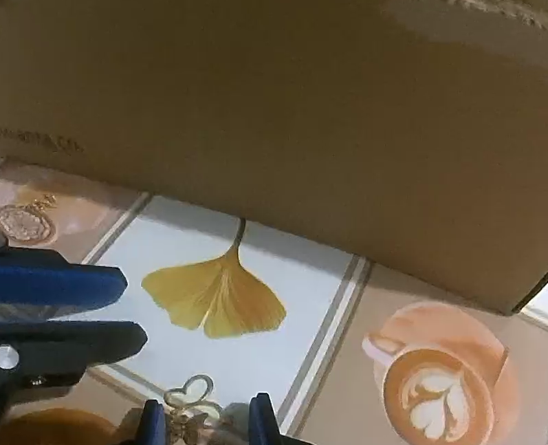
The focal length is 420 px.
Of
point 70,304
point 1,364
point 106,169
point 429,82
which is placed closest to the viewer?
point 1,364

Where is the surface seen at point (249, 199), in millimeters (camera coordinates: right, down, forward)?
(-9, -9, 163)

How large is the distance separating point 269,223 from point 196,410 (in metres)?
0.079

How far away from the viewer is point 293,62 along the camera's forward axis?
11.5 centimetres

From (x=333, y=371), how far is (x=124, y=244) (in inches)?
3.70

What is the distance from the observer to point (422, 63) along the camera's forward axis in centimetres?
10.1

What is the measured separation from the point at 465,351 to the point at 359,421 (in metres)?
0.051

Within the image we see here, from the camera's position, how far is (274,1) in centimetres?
10.2

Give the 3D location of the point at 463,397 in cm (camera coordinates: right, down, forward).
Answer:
(6.8, 5.6, 12.7)

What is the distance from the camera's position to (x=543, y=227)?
119 millimetres

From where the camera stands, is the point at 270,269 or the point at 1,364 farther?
the point at 270,269

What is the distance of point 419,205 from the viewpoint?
5.33 inches

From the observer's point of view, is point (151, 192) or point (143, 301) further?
point (151, 192)

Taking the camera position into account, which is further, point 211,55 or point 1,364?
point 211,55

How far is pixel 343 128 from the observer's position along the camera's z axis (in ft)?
0.412

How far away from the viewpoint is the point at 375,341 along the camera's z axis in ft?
0.460

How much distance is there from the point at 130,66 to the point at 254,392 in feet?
0.379

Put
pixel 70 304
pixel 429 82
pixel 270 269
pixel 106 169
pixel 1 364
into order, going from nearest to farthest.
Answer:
pixel 1 364 < pixel 429 82 < pixel 70 304 < pixel 270 269 < pixel 106 169

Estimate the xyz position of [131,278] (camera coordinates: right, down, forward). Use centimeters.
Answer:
(-5.3, 2.0, 15.1)

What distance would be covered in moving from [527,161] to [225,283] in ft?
0.364

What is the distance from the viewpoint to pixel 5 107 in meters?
0.166

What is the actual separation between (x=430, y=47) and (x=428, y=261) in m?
0.081

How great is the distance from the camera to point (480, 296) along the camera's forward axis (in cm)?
15.1
